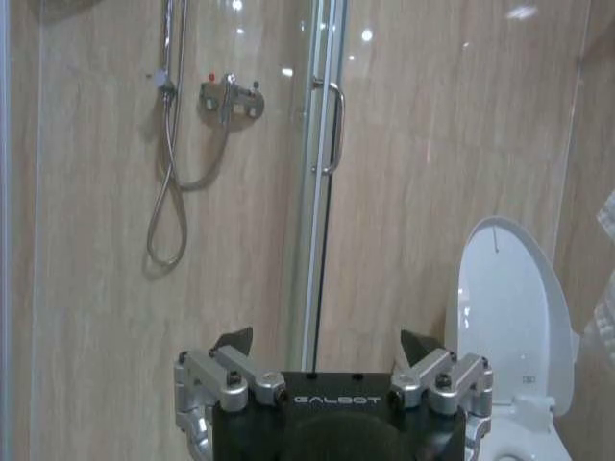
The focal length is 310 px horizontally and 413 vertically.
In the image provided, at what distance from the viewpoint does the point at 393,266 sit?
1.133 metres

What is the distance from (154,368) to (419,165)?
1047 mm

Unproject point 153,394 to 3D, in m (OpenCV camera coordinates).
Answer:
(-0.515, 0.389, 1.014)

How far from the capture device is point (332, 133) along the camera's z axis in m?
0.711

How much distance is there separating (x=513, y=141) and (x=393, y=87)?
526mm

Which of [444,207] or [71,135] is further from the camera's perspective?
[444,207]

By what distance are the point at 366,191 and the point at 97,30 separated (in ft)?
3.024

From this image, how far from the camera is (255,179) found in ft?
3.397

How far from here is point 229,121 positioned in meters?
1.014

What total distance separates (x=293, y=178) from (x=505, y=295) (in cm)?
71.3

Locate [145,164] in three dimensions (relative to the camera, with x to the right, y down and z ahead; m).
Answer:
(-0.518, -0.163, 0.974)

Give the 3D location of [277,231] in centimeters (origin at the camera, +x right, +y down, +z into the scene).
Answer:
(-11.6, -0.7, 105.0)

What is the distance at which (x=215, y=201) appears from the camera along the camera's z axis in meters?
1.015

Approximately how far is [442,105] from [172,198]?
0.983 metres

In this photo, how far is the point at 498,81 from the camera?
3.990 feet

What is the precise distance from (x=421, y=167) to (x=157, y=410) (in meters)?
1.104

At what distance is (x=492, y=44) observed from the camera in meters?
1.210

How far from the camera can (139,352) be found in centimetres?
99.4

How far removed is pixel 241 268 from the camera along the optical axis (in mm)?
1036

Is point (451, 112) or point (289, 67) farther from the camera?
point (451, 112)
